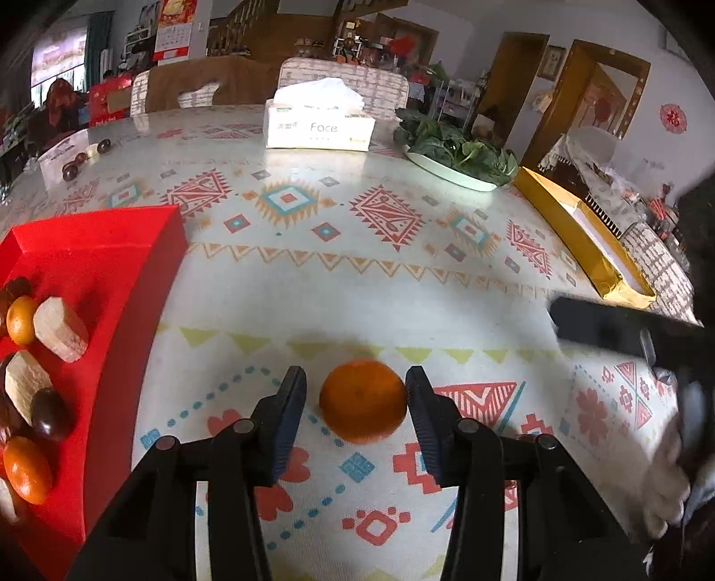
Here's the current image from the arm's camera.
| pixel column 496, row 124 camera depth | 2637 mm |
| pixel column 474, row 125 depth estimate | 2953 mm |
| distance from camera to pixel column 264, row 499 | 90 mm |
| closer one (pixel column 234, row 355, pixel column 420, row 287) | pixel column 234, row 355 |
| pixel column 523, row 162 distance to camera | 2207 mm |
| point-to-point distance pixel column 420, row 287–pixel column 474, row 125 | 3989 mm |
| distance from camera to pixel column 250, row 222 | 198 mm |
